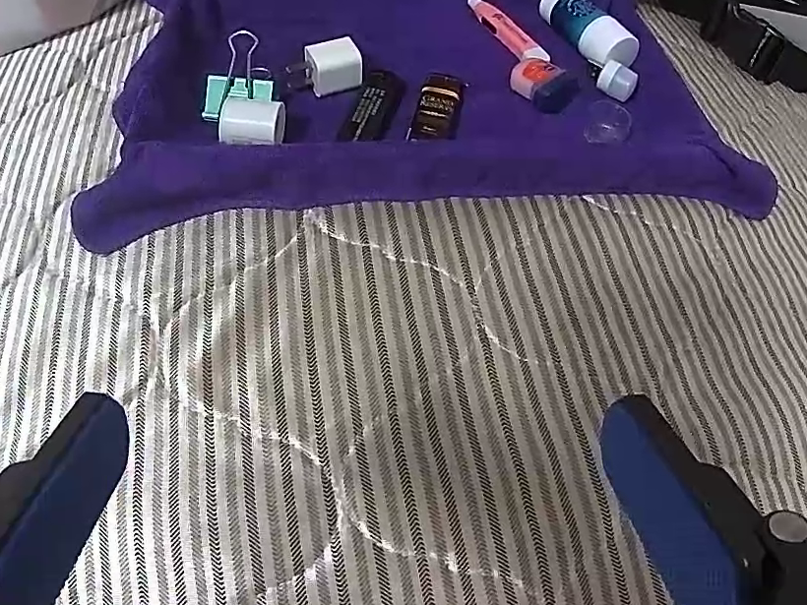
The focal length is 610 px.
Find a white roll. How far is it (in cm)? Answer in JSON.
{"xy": [246, 122], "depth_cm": 31.6}
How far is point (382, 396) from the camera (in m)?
0.257
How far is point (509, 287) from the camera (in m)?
0.293
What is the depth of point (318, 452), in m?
0.240
